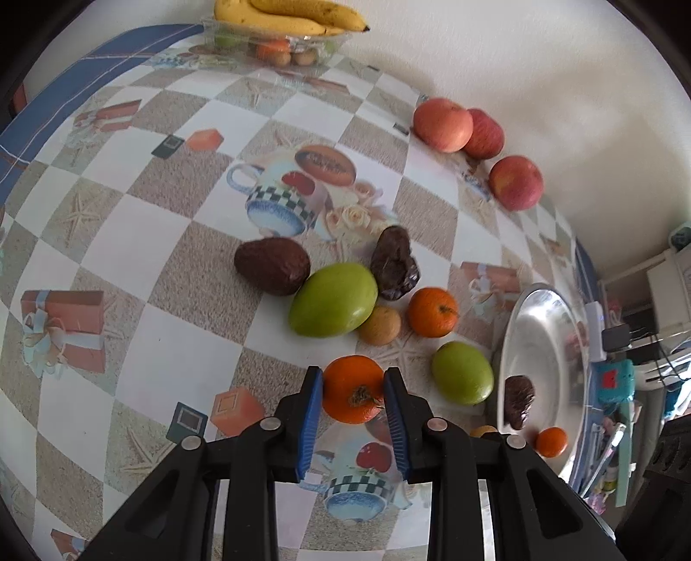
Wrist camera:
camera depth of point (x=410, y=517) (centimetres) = 15.1
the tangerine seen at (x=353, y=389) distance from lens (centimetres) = 12.7
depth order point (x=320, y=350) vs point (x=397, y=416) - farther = point (x=320, y=350)
